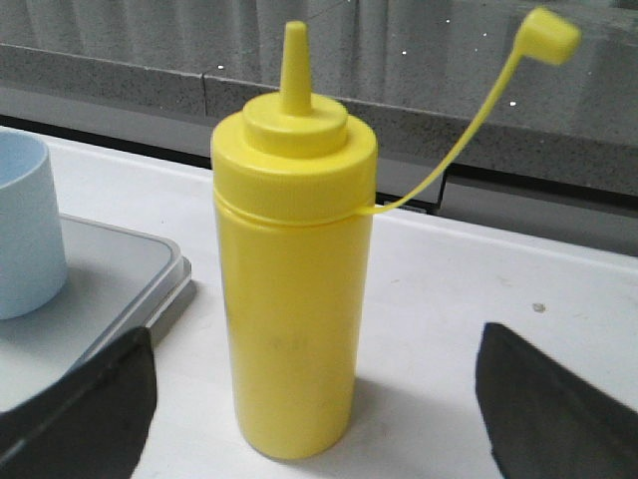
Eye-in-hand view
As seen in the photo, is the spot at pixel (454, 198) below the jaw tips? no
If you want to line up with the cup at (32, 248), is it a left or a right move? left
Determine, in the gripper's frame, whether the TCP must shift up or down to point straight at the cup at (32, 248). down
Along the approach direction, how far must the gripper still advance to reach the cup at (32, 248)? around 13.2 cm
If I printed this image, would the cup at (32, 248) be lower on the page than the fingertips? no
